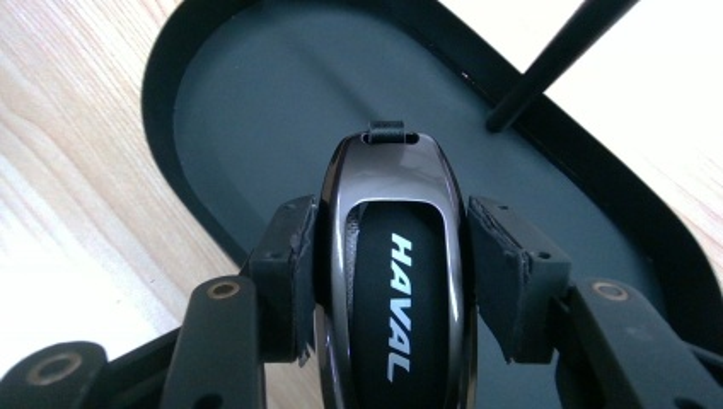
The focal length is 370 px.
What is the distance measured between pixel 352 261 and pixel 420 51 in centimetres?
15.8

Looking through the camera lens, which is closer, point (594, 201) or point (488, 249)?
point (488, 249)

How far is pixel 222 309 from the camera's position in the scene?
2.48 inches

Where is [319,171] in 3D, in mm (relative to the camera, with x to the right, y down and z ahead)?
(-21, -17, 194)

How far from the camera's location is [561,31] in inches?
5.00

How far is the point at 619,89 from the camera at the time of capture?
205 mm

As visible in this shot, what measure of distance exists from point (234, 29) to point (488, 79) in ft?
0.471

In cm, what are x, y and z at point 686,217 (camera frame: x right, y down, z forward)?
(17.0, 0.7, 19.2)

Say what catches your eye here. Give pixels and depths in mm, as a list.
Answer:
- key fob (393, 282): 87 mm
- tray (254, 94): 202 mm

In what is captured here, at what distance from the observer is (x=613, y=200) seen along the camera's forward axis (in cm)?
18.4

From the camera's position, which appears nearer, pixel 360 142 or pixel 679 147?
pixel 360 142

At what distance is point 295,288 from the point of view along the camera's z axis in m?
0.073

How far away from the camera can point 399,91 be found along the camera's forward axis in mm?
203

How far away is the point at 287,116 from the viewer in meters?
0.200

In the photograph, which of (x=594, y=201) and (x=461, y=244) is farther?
(x=594, y=201)

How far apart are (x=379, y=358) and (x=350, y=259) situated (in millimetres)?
23

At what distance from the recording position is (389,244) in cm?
8.9

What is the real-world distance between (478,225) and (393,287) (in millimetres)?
25
